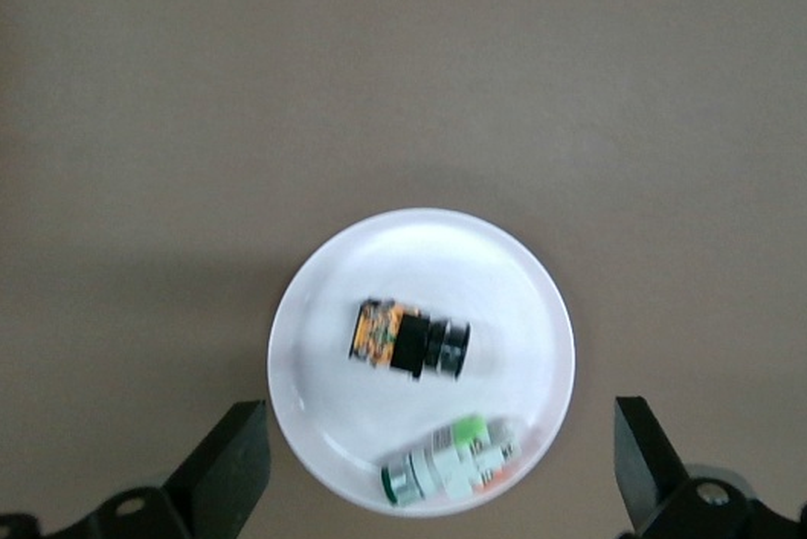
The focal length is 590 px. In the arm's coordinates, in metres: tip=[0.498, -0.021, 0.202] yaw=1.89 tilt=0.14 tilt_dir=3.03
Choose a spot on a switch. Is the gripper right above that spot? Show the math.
Switch: at (408, 341)
Spot straight below the gripper: (440, 293)
Offset right in the picture ≈ -0.019 m
Offset up in the picture ≈ -0.022 m
Picture right, in the arm's axes = (cos(yaw), sin(yaw)) = (cos(1.89), sin(1.89)) = (-0.314, 0.949)
Picture up, in the arm's axes = (-sin(yaw), cos(yaw)) = (-0.949, -0.314)
Move = offset right × picture right + offset up × picture up = -0.019 × (-0.314, 0.949) + (-0.022) × (-0.949, -0.314) = (0.027, -0.011) m
Goal = tip + move = (0.498, -0.021) + (0.027, -0.011) = (0.525, -0.032) m
Length of the move = √(0.027² + (-0.011)²) = 0.029 m
Lined up (within 0.02 m)? 0.029 ≥ 0.02, so no
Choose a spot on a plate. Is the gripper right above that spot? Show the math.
Plate: at (316, 408)
Spot straight below the gripper: (440, 293)
Offset right in the picture ≈ -0.077 m
Offset up in the picture ≈ -0.068 m
Picture right, in the arm's axes = (cos(yaw), sin(yaw)) = (cos(1.89), sin(1.89)) = (-0.314, 0.949)
Picture up, in the arm's axes = (-sin(yaw), cos(yaw)) = (-0.949, -0.314)
Move = offset right × picture right + offset up × picture up = -0.077 × (-0.314, 0.949) + (-0.068) × (-0.949, -0.314) = (0.089, -0.052) m
Goal = tip + move = (0.498, -0.021) + (0.089, -0.052) = (0.587, -0.073) m
Length of the move = √(0.089² + (-0.052)²) = 0.103 m
Lined up (within 0.02 m)? 0.103 ≥ 0.02, so no
